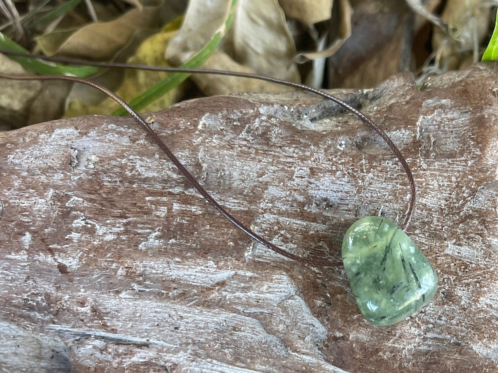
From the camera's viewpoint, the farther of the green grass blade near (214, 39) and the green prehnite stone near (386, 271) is the green grass blade.
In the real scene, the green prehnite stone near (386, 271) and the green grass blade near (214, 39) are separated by 7 cm, point to point.
